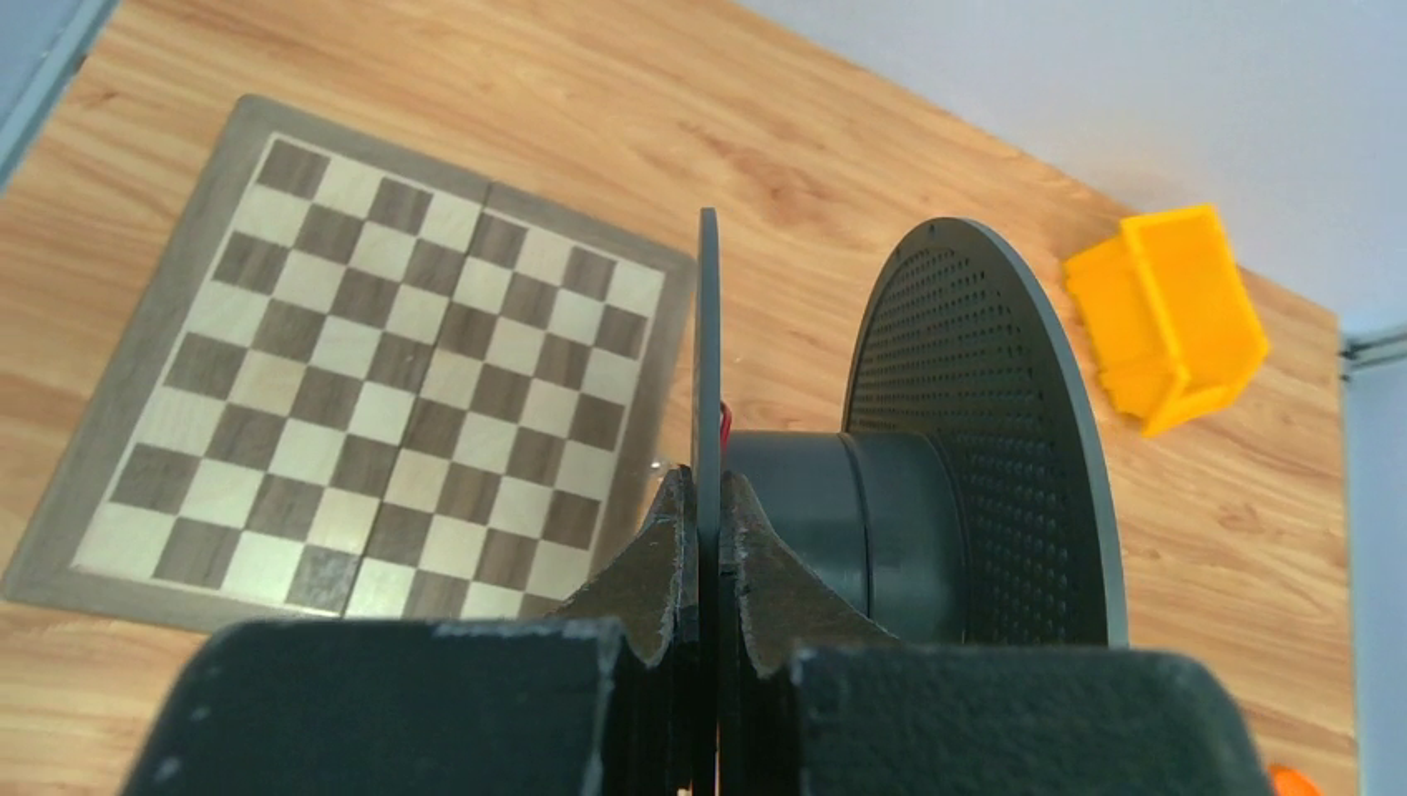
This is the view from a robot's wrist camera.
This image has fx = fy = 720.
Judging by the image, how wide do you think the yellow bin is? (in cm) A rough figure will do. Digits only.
13

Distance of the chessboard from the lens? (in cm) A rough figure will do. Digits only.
39

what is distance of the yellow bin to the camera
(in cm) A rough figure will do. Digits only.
64

